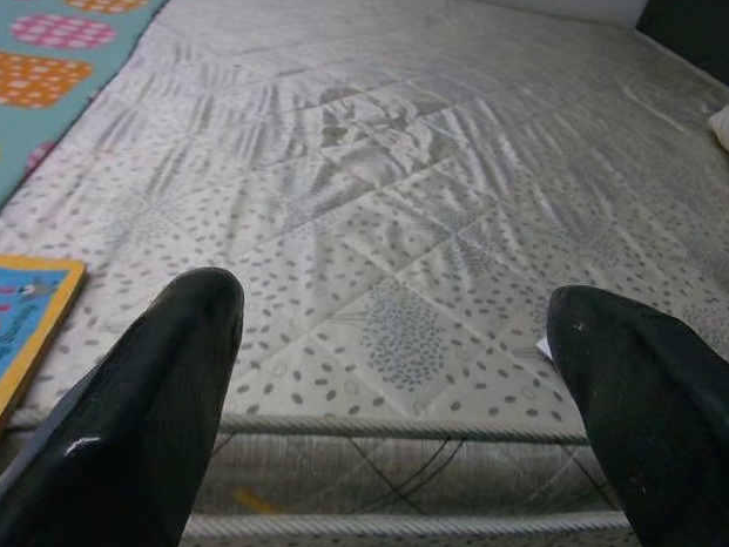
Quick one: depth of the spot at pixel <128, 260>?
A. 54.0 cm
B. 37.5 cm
B

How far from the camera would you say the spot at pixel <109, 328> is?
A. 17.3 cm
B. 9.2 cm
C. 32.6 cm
C

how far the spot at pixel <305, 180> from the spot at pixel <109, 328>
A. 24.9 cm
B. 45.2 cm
A

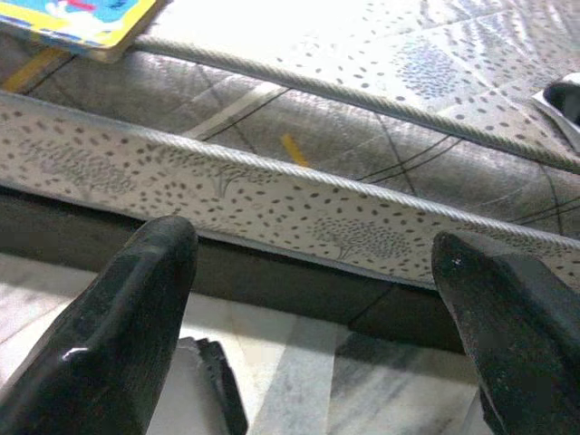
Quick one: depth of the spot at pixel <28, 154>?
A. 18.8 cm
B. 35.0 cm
B

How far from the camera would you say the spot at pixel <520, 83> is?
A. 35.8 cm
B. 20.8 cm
A

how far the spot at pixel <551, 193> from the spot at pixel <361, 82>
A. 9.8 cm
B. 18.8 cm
B

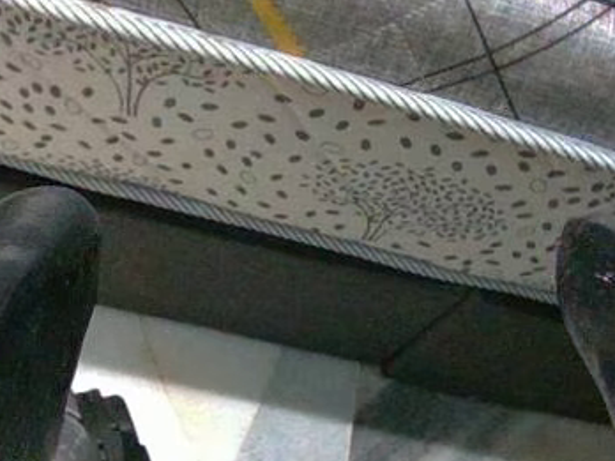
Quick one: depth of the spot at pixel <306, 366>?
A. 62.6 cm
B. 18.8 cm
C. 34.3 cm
A

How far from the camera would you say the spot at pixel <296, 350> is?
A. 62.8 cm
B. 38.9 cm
A

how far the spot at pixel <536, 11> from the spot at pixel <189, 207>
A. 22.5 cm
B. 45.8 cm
A

